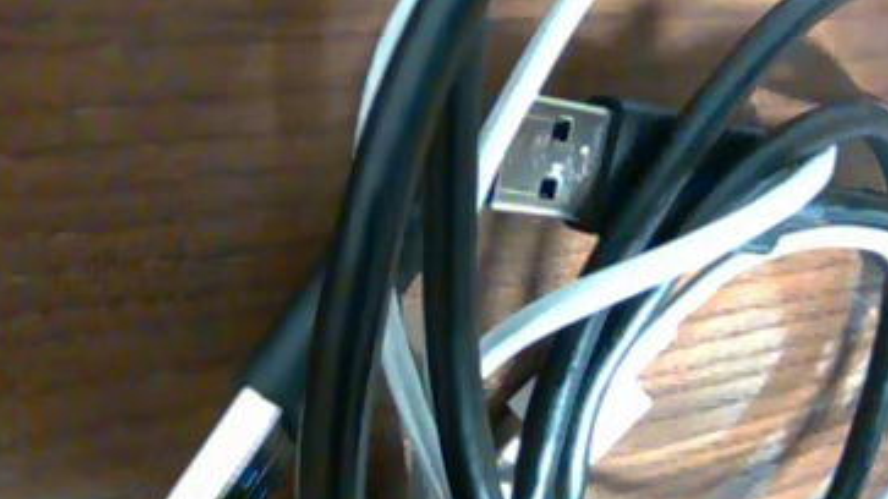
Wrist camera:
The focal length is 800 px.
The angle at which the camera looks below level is 57 degrees.
